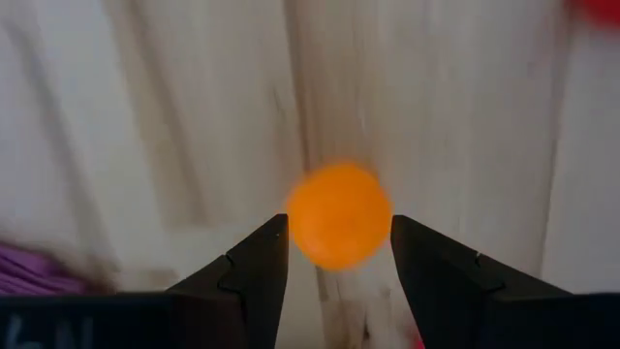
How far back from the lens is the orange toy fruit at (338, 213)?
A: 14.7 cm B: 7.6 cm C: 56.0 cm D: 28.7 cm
A
